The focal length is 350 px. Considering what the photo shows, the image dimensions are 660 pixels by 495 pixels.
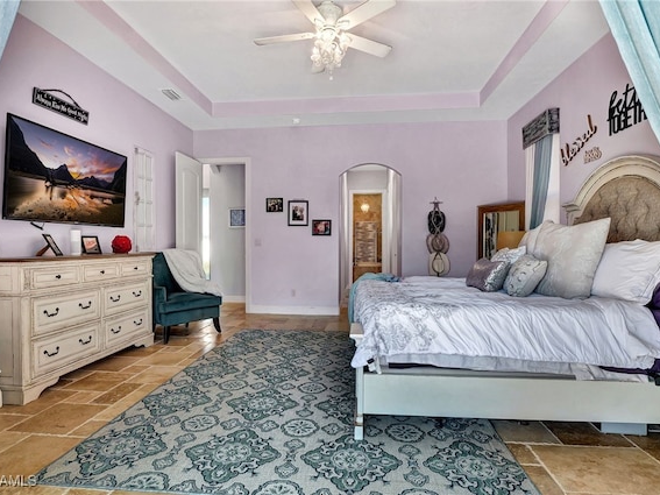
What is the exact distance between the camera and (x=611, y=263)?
7.34ft

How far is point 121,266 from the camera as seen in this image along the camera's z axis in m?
3.31

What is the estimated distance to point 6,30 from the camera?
1.11 metres

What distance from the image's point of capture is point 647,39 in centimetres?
96

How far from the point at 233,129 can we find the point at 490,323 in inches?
195

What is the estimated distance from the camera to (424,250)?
5.33 metres

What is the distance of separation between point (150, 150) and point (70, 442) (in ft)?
11.7

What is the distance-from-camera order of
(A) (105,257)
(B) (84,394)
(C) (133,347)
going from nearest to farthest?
(B) (84,394) → (A) (105,257) → (C) (133,347)

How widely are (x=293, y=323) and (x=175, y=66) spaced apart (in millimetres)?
3474

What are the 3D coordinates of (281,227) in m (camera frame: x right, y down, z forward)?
(-0.78, -0.32, 5.55)

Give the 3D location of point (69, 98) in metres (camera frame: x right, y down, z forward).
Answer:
(-2.39, -1.37, 3.19)

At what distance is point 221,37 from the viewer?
3.38 metres

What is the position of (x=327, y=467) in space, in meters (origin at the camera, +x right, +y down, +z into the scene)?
(-0.01, 1.07, 1.70)

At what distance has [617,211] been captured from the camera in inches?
106

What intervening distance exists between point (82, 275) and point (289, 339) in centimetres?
211

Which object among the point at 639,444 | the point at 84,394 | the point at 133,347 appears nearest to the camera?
the point at 639,444

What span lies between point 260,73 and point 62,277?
300 centimetres

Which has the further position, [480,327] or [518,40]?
[518,40]

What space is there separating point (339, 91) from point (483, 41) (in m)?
1.83

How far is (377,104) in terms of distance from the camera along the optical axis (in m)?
4.76

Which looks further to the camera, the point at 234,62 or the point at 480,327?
the point at 234,62

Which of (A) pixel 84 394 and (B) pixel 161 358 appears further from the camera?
(B) pixel 161 358

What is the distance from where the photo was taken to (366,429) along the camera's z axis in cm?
205
